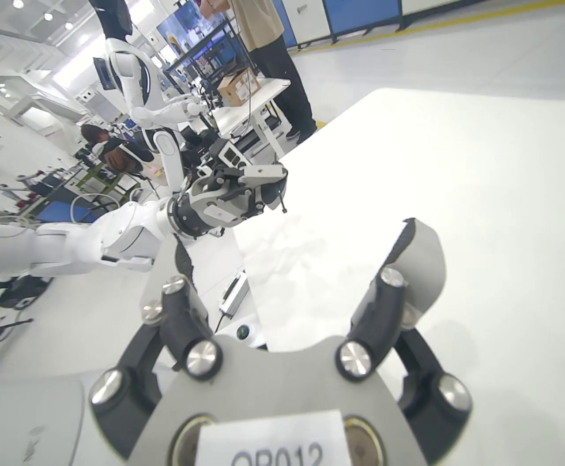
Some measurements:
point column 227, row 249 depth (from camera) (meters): 1.600
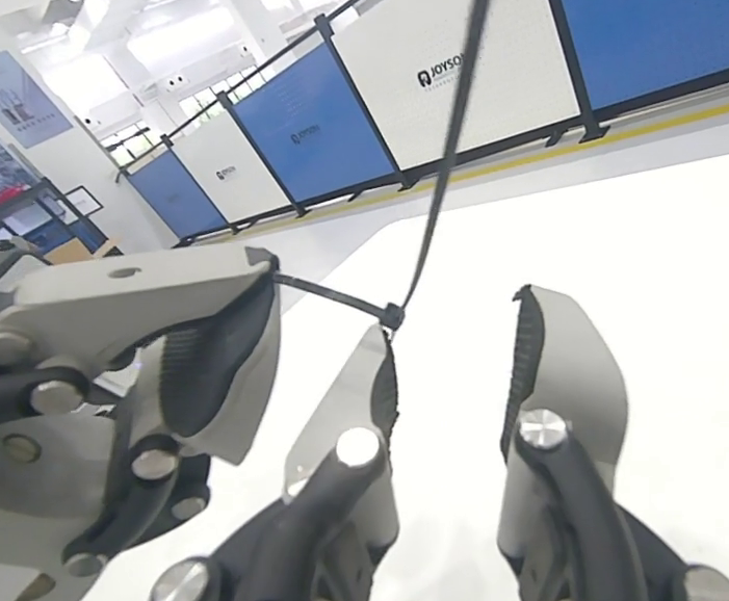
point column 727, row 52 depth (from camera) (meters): 1.711
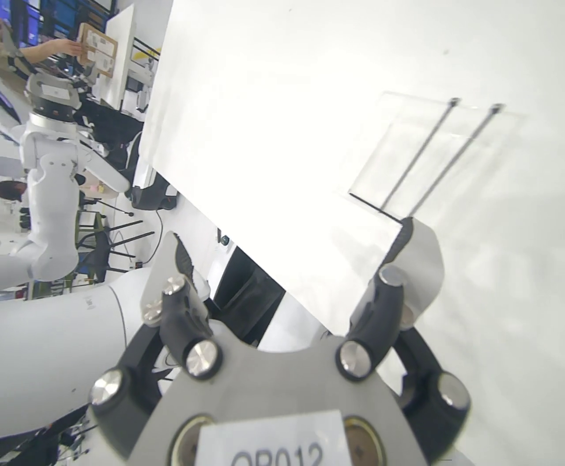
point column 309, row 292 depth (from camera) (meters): 0.242
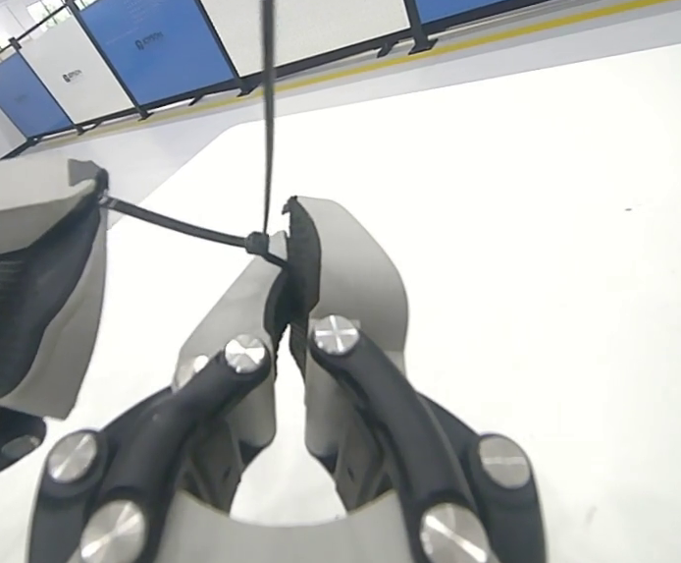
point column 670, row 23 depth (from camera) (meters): 1.546
